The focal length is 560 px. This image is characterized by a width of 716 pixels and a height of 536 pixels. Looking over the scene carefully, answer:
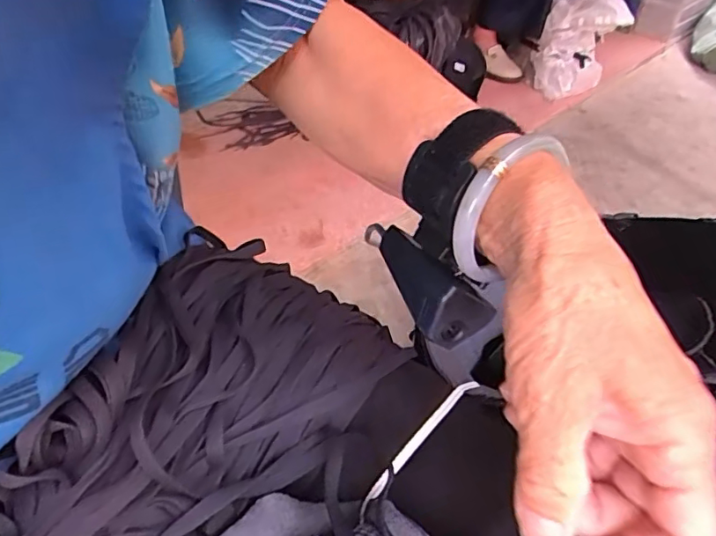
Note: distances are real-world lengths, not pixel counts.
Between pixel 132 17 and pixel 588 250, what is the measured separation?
7.56 inches

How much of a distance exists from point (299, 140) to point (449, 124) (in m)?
1.05

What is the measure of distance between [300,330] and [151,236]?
9.6cm

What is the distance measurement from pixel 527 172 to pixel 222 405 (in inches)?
7.00

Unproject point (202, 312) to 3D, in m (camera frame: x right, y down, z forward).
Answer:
(-0.086, 0.024, 0.309)

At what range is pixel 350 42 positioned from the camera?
0.28 m

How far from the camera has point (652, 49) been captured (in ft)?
7.13

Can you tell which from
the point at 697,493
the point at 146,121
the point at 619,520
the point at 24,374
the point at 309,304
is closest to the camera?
the point at 697,493

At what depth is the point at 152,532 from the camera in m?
0.24

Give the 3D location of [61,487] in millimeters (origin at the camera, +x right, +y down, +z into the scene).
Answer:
(-128, 94, 245)

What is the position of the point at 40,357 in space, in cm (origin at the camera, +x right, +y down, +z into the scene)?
(-13.0, 3.7, 23.2)

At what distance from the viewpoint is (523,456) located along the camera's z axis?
0.19 m

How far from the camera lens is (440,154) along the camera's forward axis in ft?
0.78

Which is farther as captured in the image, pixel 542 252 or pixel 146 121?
pixel 146 121

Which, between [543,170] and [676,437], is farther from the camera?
[543,170]

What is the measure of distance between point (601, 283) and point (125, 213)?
0.720ft

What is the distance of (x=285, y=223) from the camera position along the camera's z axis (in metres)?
1.07

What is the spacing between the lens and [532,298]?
18.8 centimetres

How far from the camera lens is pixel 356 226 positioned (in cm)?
105.8

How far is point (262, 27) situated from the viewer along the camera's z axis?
0.27 metres

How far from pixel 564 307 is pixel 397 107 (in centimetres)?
12.7

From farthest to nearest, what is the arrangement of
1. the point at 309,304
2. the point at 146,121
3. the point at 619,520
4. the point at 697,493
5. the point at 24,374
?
the point at 309,304 > the point at 146,121 > the point at 24,374 > the point at 619,520 > the point at 697,493

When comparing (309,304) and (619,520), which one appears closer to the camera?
(619,520)
